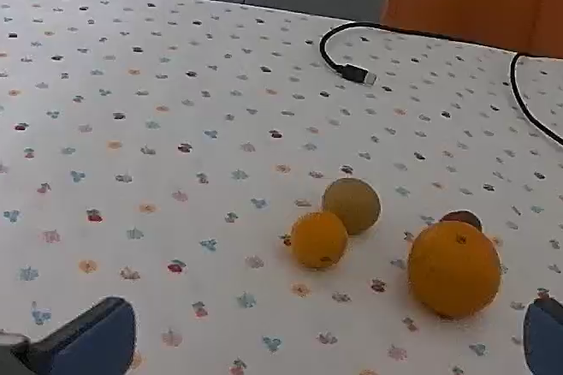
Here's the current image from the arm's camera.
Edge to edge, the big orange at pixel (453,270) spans 42 mm.
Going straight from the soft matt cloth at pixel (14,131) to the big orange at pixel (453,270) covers 221 mm.
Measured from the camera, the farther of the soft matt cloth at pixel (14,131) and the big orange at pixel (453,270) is the soft matt cloth.
